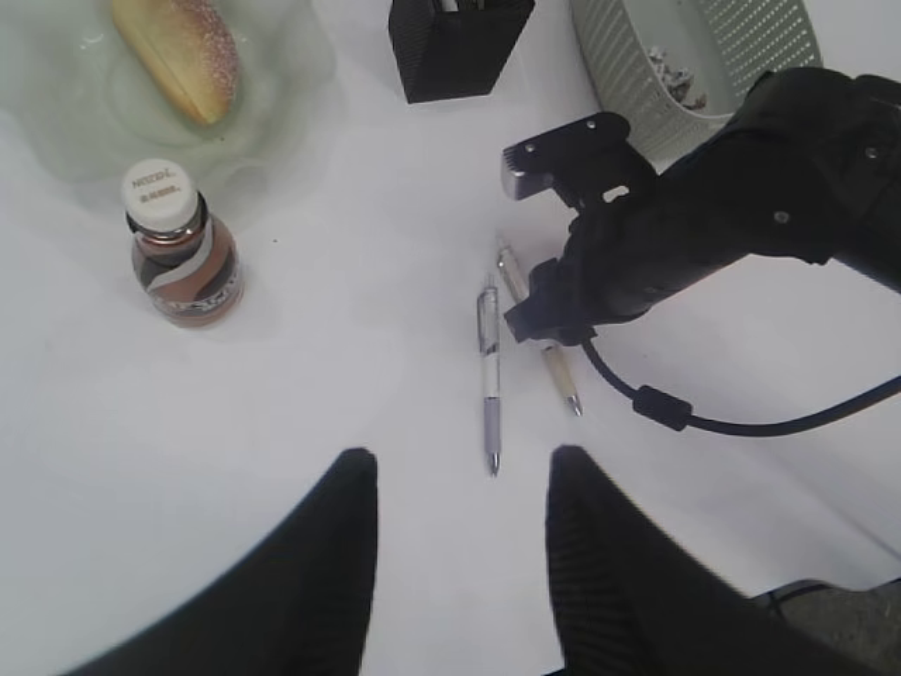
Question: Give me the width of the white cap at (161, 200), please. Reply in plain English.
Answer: Maybe 1.2 inches.

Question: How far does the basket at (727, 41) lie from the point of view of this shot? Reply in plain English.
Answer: It's 24.3 inches away.

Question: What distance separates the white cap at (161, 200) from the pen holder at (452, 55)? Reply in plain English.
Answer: Somewhere around 10.1 inches.

